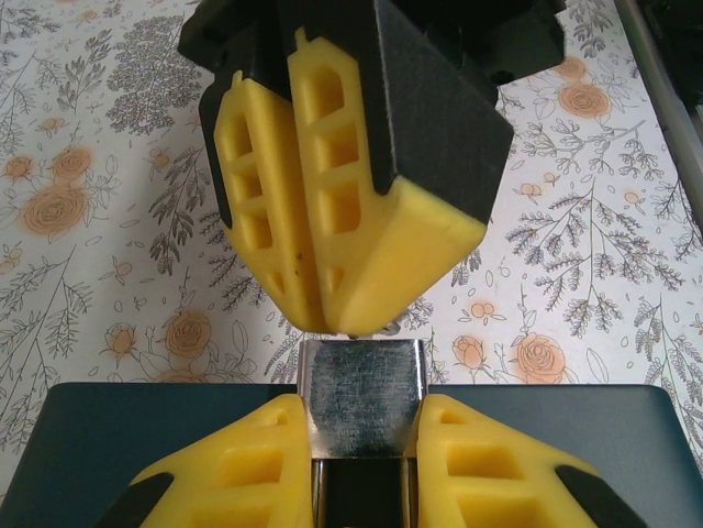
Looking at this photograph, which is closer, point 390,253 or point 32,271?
point 390,253

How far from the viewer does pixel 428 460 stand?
0.066 metres

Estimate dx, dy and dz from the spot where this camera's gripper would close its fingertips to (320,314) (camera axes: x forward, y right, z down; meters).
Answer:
(0.011, -0.010, -0.022)

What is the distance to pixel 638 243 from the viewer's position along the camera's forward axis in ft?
0.886

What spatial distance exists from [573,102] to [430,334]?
0.229 meters

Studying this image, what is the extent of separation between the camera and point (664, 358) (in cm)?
23.4

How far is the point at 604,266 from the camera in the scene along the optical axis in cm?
26.3

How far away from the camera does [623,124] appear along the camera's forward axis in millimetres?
321

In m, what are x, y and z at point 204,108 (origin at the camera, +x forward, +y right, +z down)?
(0.116, -0.041, -0.043)

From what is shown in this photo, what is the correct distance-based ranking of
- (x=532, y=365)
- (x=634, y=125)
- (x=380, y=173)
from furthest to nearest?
(x=634, y=125) → (x=532, y=365) → (x=380, y=173)

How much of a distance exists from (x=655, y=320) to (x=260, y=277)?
0.241 metres

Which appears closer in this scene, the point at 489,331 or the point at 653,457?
the point at 653,457

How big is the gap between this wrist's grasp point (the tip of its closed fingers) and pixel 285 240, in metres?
0.045

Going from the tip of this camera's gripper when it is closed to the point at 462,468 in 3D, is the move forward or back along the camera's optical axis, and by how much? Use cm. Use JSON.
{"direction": "back", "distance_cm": 2.2}

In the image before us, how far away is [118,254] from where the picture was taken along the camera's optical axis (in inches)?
10.81

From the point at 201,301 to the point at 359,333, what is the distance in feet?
0.601

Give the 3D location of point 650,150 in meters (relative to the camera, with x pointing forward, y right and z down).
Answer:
(0.308, 0.215, -0.083)

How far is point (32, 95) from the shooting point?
13.87 inches

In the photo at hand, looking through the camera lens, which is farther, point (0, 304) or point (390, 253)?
point (0, 304)

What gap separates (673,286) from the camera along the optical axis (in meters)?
0.255

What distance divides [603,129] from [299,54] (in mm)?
309

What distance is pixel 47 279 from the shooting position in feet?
0.875

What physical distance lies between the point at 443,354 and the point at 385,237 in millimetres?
172

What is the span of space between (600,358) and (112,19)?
0.494 meters

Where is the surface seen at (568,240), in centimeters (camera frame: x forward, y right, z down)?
(27.3, 13.7, -1.6)

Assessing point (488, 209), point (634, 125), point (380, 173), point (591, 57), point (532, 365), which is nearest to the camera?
point (380, 173)

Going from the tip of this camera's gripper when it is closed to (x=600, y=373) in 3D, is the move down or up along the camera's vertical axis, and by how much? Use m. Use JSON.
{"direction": "down", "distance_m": 0.025}
